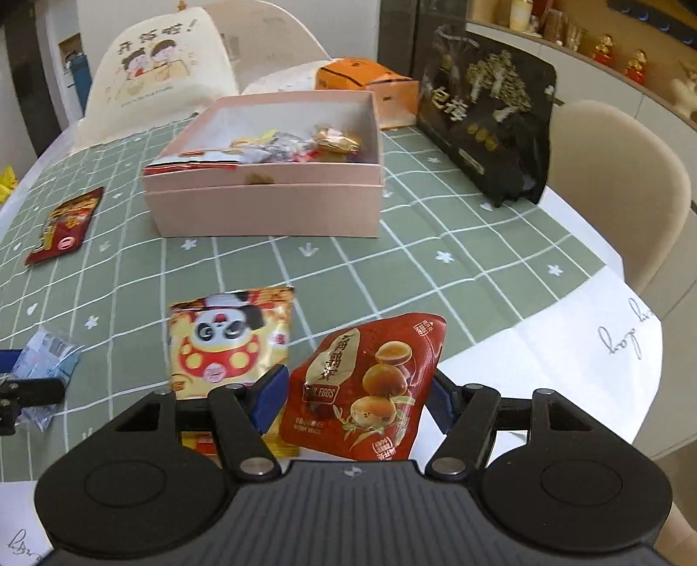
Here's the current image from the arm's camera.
Report the point-to-point distance between the point at (277, 224) and the beige chair at pixel (610, 174). Give it in cm. Roughly is fine. Number only. Answer: 59
Nearer to camera: the red egg-snack pouch at pixel (366, 382), or the orange box at pixel (366, 83)? Answer: red egg-snack pouch
I'm wondering how far the pink box at pixel (261, 213) is from the black gift bag at pixel (488, 112). Give it in cm. Roughly is fine. Number only. Answer: 25
Please compare the black gift bag at pixel (488, 112) and the yellow panda pack at pixel (231, 339) and say which is nearer to the camera. Answer: yellow panda pack
Find out if the pink box at pixel (261, 213) is farther than 45 cm from the camera Answer: no
